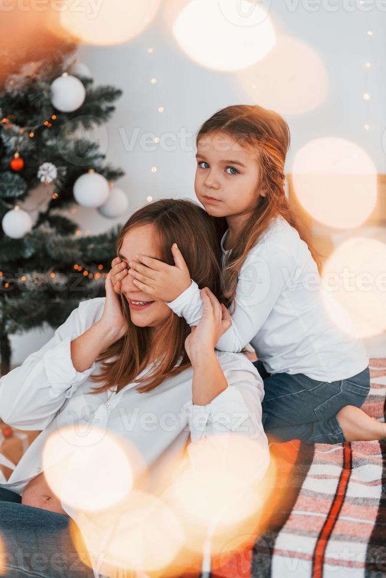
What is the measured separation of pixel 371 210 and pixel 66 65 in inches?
59.3

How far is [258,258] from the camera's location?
4.21ft

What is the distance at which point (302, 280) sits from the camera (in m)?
1.38

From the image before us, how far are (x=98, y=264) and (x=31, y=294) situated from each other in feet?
1.08

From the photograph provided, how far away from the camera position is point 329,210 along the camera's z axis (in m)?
2.62

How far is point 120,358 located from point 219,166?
1.68 ft

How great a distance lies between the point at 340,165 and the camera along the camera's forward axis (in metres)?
2.62

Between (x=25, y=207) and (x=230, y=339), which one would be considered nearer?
(x=230, y=339)

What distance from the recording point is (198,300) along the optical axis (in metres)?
1.14

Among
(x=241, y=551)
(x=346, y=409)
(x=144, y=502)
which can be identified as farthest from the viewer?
(x=346, y=409)

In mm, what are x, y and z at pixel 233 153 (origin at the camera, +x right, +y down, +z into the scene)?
(96, -322, 1332)

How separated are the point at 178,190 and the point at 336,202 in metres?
0.79

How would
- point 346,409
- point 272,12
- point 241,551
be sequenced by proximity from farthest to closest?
1. point 272,12
2. point 346,409
3. point 241,551

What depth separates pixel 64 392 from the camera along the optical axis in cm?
120

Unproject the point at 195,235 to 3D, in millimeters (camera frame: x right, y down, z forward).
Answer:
(6, -117, 1225)

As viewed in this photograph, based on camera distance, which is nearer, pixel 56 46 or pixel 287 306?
pixel 287 306

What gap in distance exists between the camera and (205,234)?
1250mm

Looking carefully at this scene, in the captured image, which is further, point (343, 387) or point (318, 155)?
point (318, 155)

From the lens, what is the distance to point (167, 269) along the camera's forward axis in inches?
43.9

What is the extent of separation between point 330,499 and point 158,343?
0.48 meters

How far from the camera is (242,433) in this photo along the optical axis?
1038 mm

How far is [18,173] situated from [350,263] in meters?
1.53

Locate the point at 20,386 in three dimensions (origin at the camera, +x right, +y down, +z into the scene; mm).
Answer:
(-362, 205, 1176)
